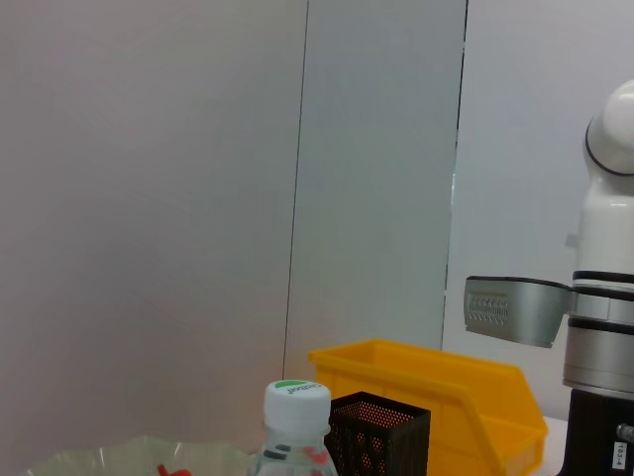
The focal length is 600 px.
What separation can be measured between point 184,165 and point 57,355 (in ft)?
0.668

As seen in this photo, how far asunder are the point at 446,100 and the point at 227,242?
0.519m

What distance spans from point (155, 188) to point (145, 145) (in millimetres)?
40

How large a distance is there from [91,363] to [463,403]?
13.00 inches

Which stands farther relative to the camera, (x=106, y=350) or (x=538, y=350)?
(x=538, y=350)

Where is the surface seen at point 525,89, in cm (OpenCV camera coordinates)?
(33.9, -23.8, 95.9)

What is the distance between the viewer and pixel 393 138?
0.864m

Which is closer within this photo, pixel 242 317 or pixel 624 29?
pixel 242 317

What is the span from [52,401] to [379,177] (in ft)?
1.687

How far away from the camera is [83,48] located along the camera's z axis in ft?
1.604

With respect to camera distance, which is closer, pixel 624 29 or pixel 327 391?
pixel 327 391

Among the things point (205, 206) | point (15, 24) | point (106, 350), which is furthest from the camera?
point (205, 206)

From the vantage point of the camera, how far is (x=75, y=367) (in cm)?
50.5

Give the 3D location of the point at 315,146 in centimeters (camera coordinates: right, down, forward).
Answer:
(0.6, -11.4, 72.8)

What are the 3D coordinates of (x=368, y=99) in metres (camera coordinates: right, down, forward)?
(0.077, -0.189, 0.807)

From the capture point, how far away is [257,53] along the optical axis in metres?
0.640

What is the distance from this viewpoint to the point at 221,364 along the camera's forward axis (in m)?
0.634

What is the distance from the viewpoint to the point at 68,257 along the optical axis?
19.40 inches

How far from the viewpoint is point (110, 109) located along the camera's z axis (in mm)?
512

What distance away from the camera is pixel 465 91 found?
1011mm

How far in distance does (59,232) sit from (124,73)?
14.6cm

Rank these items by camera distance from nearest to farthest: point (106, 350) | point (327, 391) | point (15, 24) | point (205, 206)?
point (327, 391)
point (15, 24)
point (106, 350)
point (205, 206)

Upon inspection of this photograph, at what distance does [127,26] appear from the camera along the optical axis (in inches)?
20.40
